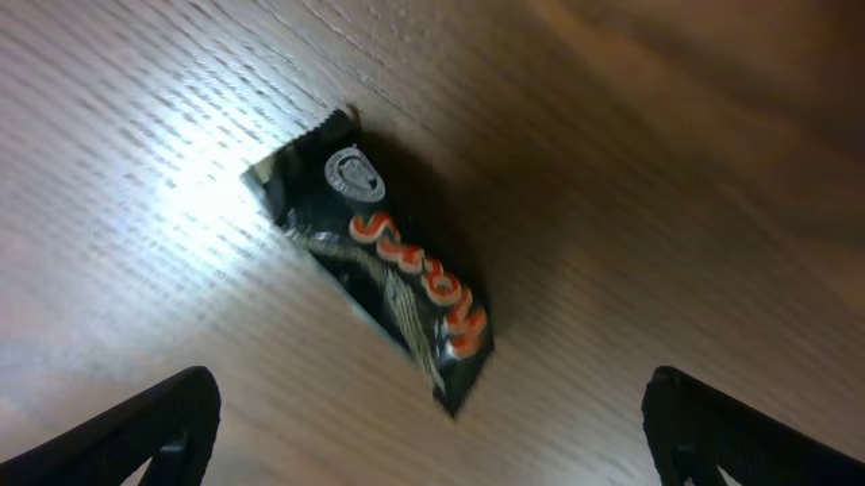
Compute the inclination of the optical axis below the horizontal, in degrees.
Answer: approximately 66 degrees
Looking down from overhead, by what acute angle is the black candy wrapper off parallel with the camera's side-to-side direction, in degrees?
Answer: approximately 51 degrees
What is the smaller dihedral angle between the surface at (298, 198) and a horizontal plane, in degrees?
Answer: approximately 32 degrees
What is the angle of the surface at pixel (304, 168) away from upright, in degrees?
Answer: approximately 37 degrees
